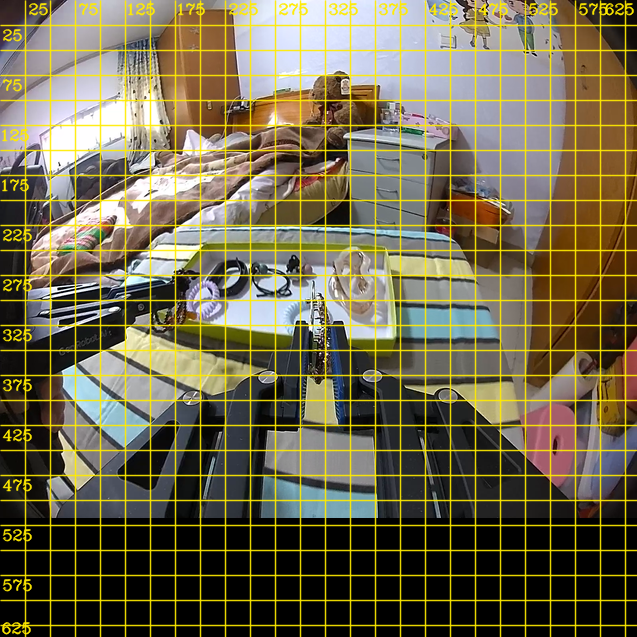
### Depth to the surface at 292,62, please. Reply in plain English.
Looks like 1.366 meters.

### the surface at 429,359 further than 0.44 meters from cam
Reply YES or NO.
NO

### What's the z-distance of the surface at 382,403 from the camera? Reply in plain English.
Approximately 0.064 meters.

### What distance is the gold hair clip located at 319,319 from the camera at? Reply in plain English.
Around 0.129 meters.

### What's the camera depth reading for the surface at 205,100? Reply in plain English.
About 1.648 meters.

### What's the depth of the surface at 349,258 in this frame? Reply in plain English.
Approximately 0.304 meters.

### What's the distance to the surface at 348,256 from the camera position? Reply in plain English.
The camera is 0.305 meters from the surface at 348,256.

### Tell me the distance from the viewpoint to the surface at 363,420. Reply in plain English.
Approximately 0.064 meters.

